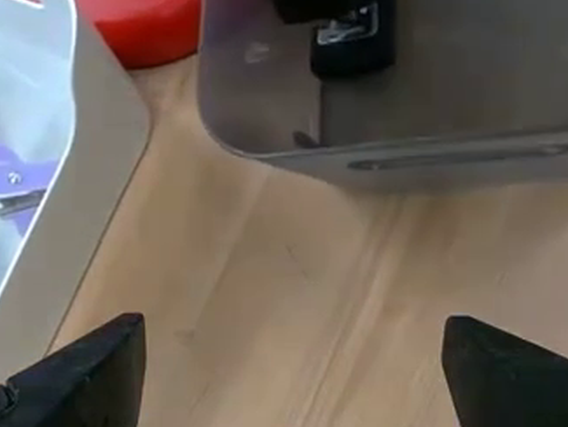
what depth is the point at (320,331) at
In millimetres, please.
225 mm.
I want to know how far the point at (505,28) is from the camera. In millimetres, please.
236 mm.
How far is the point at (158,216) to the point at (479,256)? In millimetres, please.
133 mm.
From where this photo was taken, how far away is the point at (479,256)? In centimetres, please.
22.1 cm.
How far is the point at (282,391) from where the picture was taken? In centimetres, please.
22.3 cm.
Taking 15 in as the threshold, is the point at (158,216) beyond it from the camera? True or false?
False.
